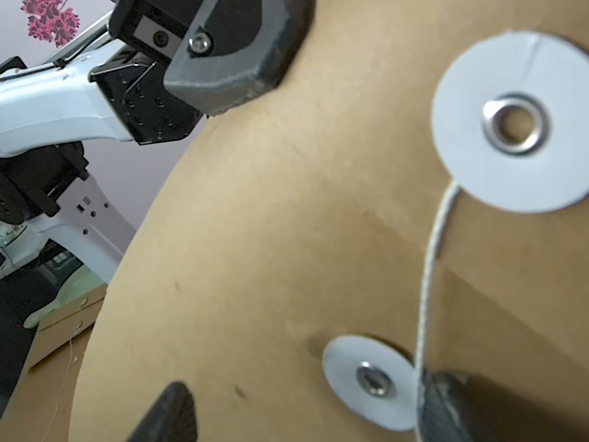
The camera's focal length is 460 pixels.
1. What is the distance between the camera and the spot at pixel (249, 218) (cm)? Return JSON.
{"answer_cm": 10.8}
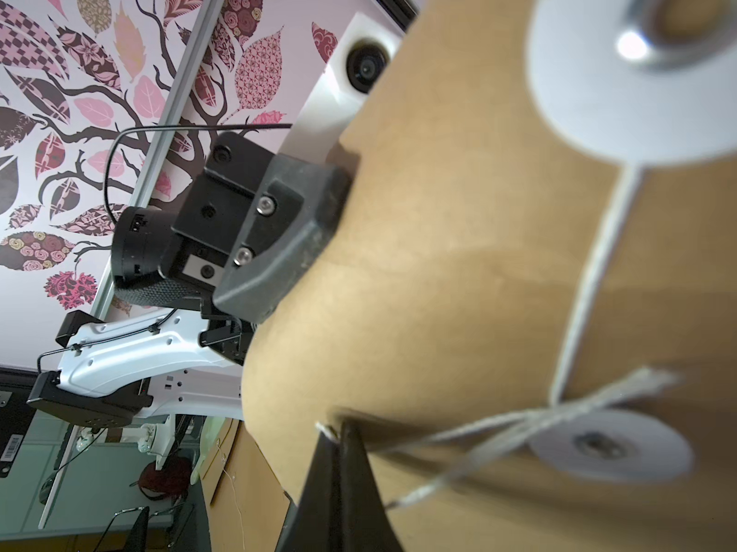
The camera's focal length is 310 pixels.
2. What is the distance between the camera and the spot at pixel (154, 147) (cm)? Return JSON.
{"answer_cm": 54.4}
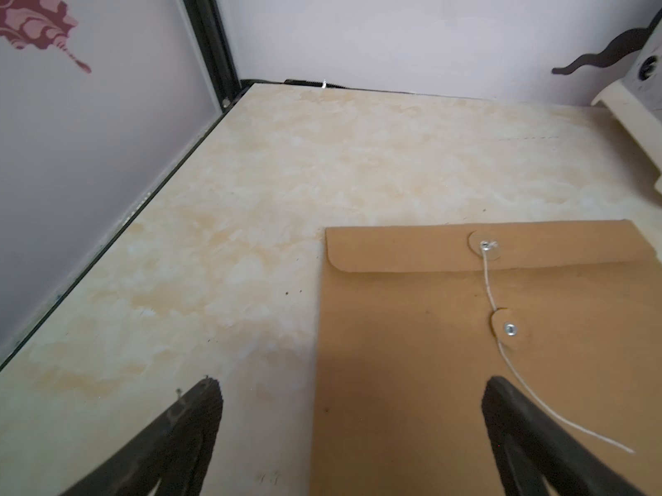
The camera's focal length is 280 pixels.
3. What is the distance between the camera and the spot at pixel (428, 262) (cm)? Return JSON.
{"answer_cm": 18.4}
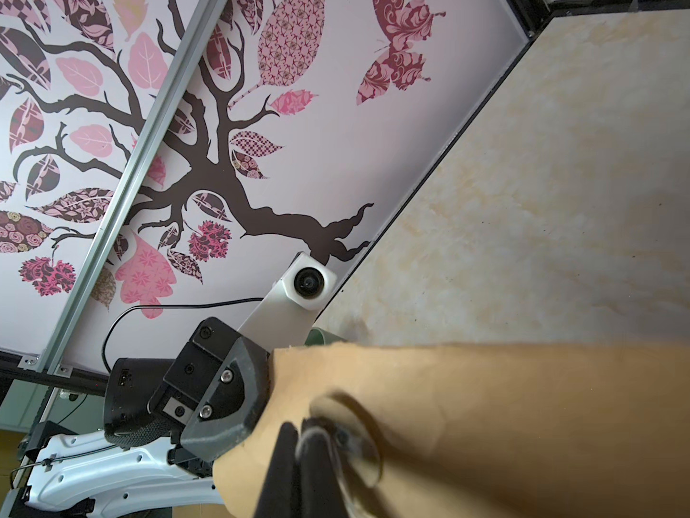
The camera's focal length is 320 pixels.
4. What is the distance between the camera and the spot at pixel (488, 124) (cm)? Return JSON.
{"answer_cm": 57.8}
